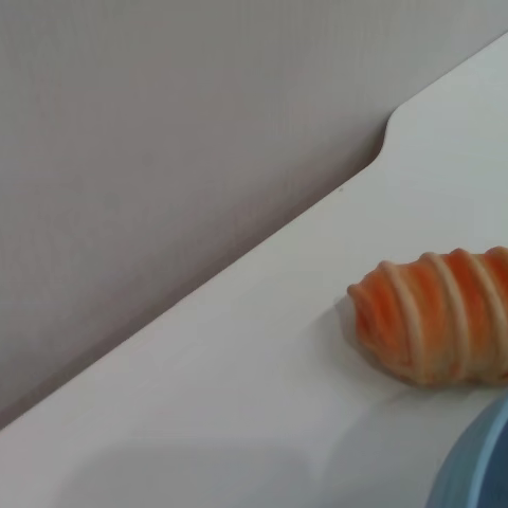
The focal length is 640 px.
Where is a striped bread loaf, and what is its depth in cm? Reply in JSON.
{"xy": [476, 313], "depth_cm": 28.0}
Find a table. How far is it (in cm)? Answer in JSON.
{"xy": [191, 402], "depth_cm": 29.6}
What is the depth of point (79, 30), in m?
0.235
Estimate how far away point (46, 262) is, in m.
0.288
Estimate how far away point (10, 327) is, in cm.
29.4
